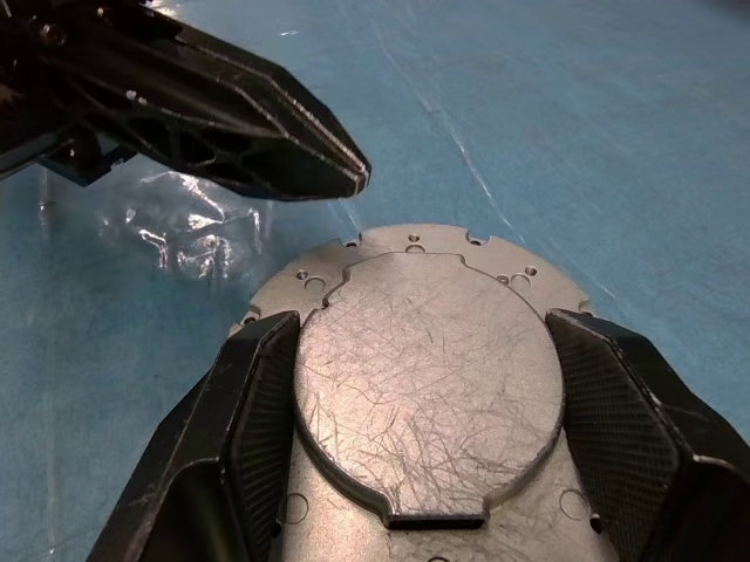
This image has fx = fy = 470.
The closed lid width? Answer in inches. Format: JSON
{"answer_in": 2.0}
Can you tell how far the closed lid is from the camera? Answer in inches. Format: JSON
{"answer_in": 3.5}
